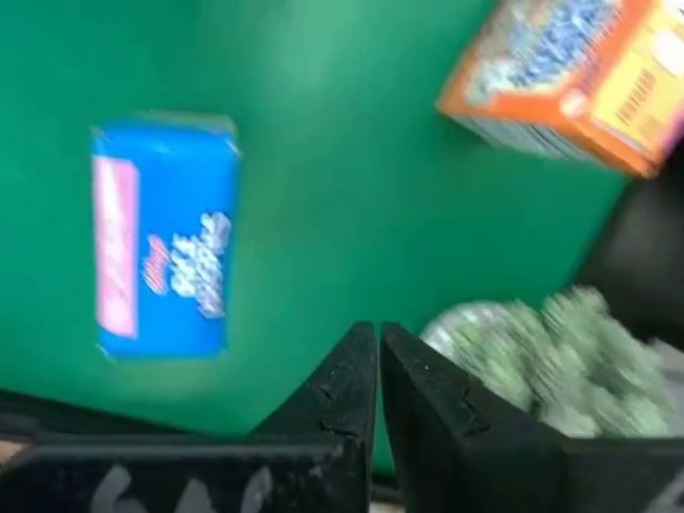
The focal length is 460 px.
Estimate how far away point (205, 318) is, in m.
0.148
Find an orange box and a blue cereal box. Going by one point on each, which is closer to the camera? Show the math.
Orange box: at (586, 77), depth ≈ 16.2 cm
Blue cereal box: at (163, 157), depth ≈ 12.7 cm
Depths: 12.7 < 16.2
Closer to the camera: blue cereal box
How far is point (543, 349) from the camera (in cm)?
22.4
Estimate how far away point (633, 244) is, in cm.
33.7
